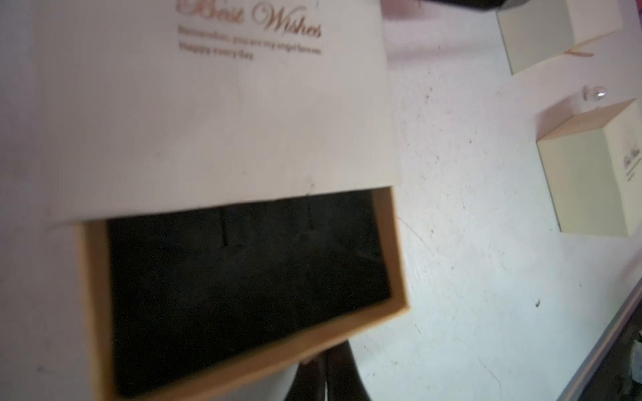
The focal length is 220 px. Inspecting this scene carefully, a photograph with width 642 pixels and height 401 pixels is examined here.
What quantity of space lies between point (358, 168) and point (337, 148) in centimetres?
1.1

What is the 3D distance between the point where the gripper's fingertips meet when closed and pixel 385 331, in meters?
0.04

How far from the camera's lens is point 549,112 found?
0.19m

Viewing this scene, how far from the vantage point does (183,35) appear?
2.39 inches

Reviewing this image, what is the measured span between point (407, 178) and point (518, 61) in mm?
138

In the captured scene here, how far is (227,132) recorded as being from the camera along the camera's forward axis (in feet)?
0.21

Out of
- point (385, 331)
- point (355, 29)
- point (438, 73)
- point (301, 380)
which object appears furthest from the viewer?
point (438, 73)

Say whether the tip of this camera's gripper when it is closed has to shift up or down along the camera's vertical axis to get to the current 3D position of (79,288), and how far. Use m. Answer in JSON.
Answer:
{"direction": "up", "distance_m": 0.023}

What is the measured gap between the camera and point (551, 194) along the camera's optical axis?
18.8cm

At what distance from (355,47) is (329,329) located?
0.328 ft

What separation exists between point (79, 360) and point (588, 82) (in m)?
0.41

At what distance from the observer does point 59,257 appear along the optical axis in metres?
0.07

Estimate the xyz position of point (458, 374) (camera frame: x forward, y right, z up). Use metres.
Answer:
(0.136, 0.082, -0.101)

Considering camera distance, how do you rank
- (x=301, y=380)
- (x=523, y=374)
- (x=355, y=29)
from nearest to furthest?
(x=301, y=380) < (x=355, y=29) < (x=523, y=374)

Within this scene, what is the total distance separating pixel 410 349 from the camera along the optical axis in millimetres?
122

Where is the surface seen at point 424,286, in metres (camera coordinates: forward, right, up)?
(0.128, 0.058, -0.048)

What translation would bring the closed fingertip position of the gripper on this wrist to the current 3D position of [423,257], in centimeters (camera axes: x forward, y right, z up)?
(3.3, 5.8, 1.8)

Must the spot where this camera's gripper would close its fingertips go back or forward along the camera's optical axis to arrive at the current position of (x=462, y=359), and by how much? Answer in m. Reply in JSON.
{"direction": "forward", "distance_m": 0.042}

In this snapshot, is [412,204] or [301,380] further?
[412,204]

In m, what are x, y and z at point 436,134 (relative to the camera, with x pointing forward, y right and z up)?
(0.136, 0.069, 0.035)

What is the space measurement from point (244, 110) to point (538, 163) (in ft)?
0.76

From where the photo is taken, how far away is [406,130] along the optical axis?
12.6 centimetres

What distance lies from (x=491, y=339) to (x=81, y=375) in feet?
0.68

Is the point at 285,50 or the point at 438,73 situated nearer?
the point at 285,50

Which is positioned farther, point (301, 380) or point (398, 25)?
point (398, 25)

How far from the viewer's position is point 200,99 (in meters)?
0.06

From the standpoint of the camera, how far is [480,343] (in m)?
0.14
